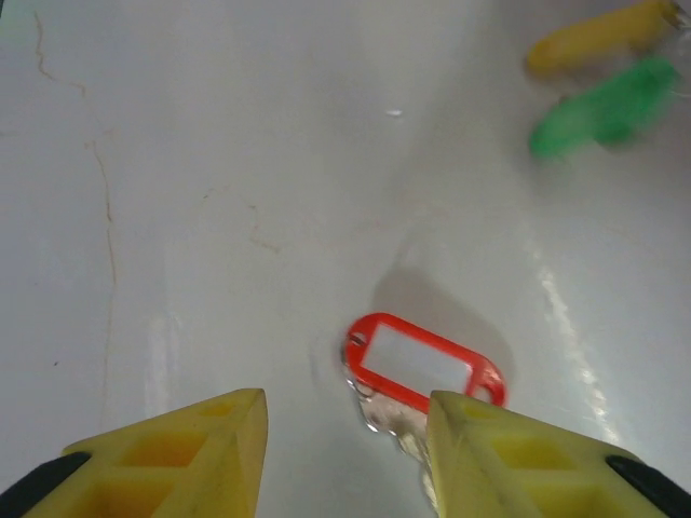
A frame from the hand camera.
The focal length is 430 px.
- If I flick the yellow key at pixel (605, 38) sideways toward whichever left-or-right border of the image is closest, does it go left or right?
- right
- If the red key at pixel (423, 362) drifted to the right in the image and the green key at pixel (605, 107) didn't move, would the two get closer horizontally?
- yes
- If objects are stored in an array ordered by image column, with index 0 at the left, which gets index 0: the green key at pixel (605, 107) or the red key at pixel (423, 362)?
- the red key
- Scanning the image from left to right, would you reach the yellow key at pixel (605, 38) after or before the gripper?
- after
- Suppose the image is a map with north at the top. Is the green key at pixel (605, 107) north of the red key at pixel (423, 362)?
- yes
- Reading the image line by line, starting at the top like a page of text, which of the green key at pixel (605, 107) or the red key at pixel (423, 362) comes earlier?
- the green key
